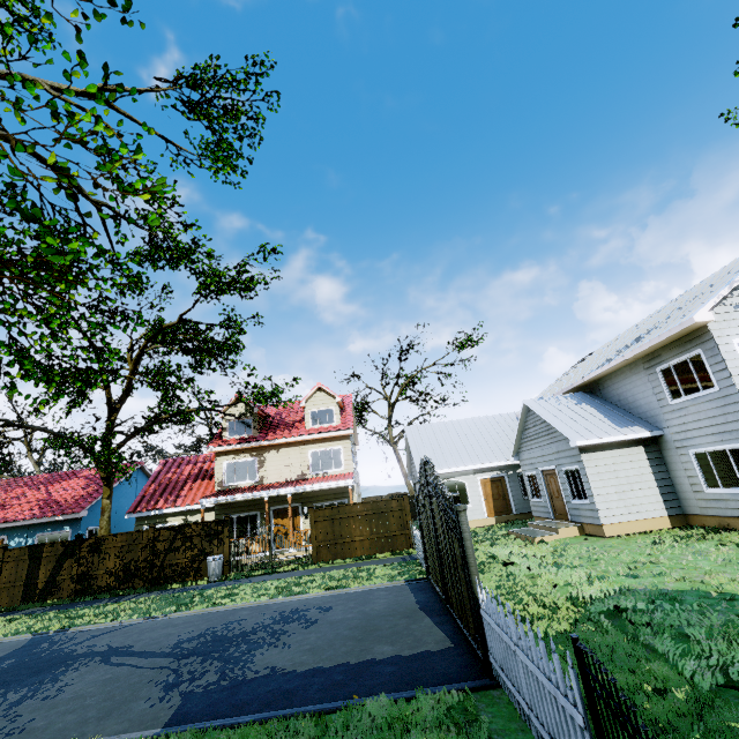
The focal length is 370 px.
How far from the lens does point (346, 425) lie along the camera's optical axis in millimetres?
22031

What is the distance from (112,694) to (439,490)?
7.02 meters

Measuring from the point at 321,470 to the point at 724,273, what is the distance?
2019cm

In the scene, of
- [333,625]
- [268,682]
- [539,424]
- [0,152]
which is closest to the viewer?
[0,152]

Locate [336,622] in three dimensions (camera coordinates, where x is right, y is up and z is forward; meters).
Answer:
(-0.78, -6.04, 8.80)

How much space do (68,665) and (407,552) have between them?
37.5ft

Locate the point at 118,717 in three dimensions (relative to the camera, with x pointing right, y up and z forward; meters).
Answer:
(-3.95, -5.47, 5.80)

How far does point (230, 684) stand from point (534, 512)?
16454 millimetres

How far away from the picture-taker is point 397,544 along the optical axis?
16578 millimetres

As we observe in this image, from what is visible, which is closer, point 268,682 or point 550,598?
point 268,682

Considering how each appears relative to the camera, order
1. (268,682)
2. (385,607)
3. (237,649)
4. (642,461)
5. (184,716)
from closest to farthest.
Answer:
1. (184,716)
2. (268,682)
3. (237,649)
4. (385,607)
5. (642,461)

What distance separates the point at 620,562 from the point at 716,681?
570 centimetres

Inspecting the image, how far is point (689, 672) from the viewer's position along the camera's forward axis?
180 inches

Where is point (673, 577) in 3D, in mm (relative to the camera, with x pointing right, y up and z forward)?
(6398, -4383, 7770)

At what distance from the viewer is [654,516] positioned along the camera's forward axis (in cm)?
1323

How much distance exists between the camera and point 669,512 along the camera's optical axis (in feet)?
43.6

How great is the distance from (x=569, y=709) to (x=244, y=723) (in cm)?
451

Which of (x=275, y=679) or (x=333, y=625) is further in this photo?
(x=333, y=625)

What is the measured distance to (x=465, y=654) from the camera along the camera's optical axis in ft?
20.8

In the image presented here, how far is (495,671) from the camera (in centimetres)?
518

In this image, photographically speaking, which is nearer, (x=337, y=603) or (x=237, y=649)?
(x=237, y=649)

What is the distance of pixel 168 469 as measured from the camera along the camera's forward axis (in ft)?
80.5

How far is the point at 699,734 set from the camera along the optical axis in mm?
3543
